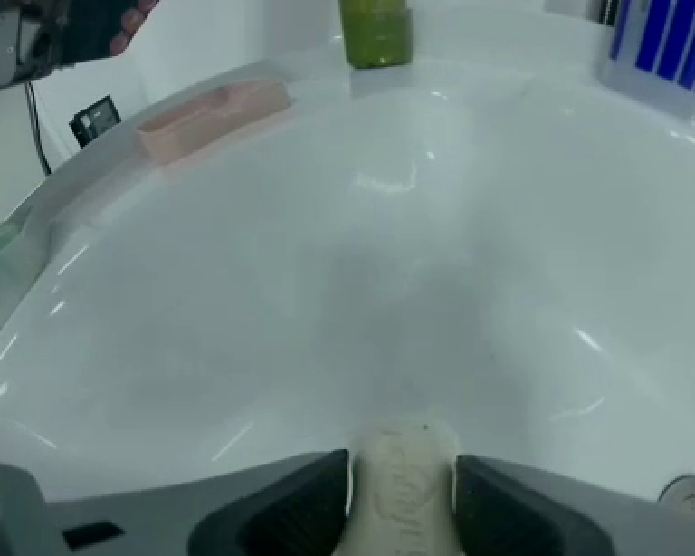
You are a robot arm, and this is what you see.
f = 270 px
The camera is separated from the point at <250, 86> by 15.2 cm.
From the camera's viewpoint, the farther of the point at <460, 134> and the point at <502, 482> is the point at <460, 134>.
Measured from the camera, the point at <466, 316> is 16.8 cm away.
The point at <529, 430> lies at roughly 11.7 cm from the camera.
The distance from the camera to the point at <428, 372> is 15.5 cm.
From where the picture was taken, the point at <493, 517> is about 5.4 cm away.
